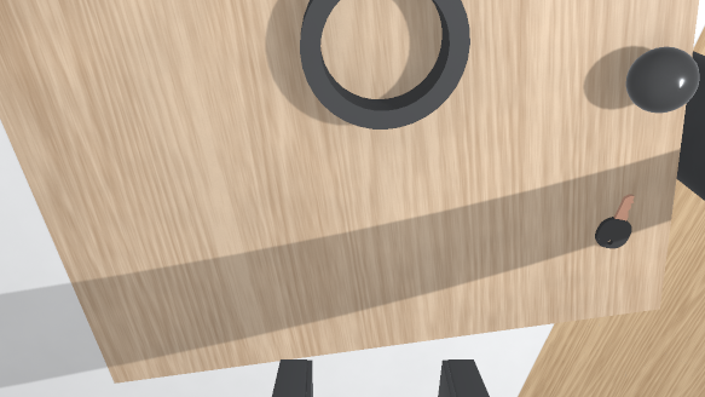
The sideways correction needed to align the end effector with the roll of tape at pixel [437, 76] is 5.6 cm to the right.
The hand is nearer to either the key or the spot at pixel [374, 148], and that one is the spot at pixel [374, 148].
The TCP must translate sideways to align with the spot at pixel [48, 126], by 19.5 cm to the left.
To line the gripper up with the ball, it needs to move 18.6 cm to the right.
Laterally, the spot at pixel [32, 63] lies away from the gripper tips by 19.6 cm to the left.
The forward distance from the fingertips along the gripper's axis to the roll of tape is 26.9 cm.
